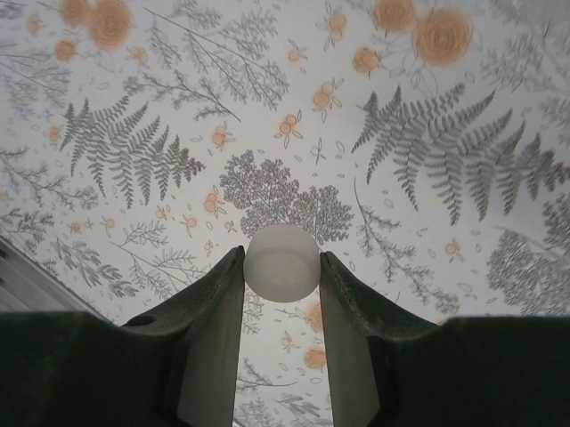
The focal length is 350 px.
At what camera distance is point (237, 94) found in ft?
0.99

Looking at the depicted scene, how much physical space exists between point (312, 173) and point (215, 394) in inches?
8.79

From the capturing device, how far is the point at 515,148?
0.833ft

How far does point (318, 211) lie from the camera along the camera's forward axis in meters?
0.29

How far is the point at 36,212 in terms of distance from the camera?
364mm

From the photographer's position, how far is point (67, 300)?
1.200 feet

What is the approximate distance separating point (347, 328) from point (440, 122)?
0.760 feet

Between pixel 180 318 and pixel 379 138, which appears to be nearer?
pixel 180 318

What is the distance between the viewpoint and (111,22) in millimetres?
323

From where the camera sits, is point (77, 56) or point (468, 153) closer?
point (468, 153)

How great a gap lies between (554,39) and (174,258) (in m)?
0.35

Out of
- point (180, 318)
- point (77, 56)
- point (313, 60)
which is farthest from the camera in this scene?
point (77, 56)

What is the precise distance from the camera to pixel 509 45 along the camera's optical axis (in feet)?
0.82

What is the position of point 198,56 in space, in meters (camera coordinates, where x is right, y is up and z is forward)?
(-0.078, 0.137, 0.306)

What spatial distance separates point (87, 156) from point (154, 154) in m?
0.07

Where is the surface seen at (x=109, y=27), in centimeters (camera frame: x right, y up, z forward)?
(-16.5, 17.3, 32.4)

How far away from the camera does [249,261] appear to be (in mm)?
138
